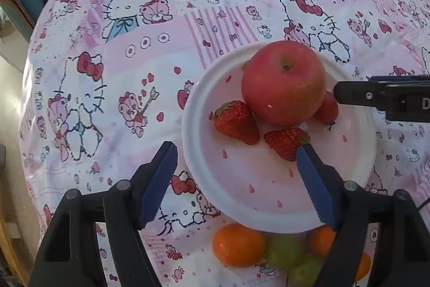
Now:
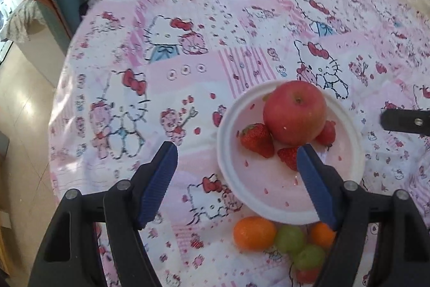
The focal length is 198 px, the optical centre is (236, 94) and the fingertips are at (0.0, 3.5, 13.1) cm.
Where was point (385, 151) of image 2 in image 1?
[398, 126]
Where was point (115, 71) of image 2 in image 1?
[71, 58]
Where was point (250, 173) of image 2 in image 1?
[230, 167]
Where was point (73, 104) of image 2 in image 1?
[33, 103]
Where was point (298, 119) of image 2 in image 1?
[287, 92]
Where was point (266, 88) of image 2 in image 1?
[245, 53]
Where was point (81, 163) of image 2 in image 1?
[45, 168]
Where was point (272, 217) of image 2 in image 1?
[260, 226]
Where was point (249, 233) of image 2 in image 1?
[231, 249]
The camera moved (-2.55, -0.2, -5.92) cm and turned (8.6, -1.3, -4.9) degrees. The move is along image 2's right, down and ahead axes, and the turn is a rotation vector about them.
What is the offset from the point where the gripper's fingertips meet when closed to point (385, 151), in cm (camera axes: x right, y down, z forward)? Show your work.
In image 1: (398, 126)
Lens distortion: significant, but it mostly cancels in the depth
Corrected for the turn = (398, 126) rotated by (-8.6, 1.3, 4.9) degrees = (408, 173)
Disparity in x = 408 - 385 = 23 px
Pixels from centre = 408 - 236 = 172 px
Depth = (focal length * move right - pixels from centre * move ahead) / disparity = (198 * (-2.55) - 172 * (-5.92)) / 23 = (-504.9 - (-1018.24)) / 23 = 513.34 / 23 = 22.3 cm
Right of the camera: about 22.4 cm
Down from the camera: about 8.5 cm
From the fingertips = (right, down, depth) - fingertips = (22.4, 8.5, 22.3) - (0.0, 3.5, 13.1) = (22.4, 5.0, 9.2) cm
Would closing now pinch that exact spot? no
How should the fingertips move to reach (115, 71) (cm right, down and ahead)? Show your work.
In image 1: (71, 58)
Lens distortion: too large to triangulate
Depth: about 26.2 cm
Right of the camera: about -18.6 cm
Down from the camera: about -3.5 cm
From the fingertips = (right, down, depth) - fingertips = (-18.6, -3.5, 26.2) - (0.0, 3.5, 13.1) = (-18.6, -7.0, 13.1) cm
Would closing now pinch that exact spot? no
